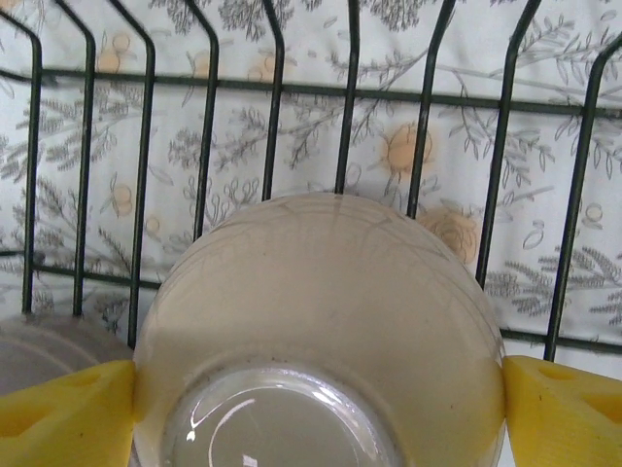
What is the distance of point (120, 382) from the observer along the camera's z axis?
8.5 cm

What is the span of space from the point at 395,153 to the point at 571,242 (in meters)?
0.075

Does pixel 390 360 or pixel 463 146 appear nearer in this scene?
pixel 390 360

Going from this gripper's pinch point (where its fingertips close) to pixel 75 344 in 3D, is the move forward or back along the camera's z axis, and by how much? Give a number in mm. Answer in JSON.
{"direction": "forward", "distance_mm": 37}

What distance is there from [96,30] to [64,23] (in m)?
0.017

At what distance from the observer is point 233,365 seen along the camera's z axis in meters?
0.074

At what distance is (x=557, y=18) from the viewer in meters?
0.141

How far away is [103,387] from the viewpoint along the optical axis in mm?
78

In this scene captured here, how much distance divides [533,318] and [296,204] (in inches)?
4.37

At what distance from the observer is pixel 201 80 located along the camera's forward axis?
6.42 inches

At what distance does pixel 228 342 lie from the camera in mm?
77

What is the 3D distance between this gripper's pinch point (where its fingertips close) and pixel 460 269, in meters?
0.045

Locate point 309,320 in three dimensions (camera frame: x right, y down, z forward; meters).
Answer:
(-0.001, 0.018, 0.076)

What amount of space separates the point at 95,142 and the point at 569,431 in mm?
199

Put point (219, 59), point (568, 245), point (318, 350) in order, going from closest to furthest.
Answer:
point (318, 350) → point (568, 245) → point (219, 59)

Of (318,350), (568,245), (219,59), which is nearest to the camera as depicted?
(318,350)

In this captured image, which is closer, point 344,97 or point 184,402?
point 184,402

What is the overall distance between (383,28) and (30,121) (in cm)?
16.5

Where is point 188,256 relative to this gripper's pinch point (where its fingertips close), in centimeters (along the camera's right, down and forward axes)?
(-3.3, -3.0, 0.2)

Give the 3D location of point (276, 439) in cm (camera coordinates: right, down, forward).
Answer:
(-0.7, 4.0, 7.4)

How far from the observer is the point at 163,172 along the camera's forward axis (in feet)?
0.559

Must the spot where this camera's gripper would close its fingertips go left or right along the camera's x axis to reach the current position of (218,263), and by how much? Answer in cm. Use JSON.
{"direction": "left", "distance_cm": 2.3}

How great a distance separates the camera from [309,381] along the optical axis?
7.1 centimetres

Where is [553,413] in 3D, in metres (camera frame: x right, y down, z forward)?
(0.047, 0.035, 0.073)

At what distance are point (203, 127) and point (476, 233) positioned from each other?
0.402 feet

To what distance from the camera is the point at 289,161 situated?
161 mm

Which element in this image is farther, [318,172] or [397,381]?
[318,172]
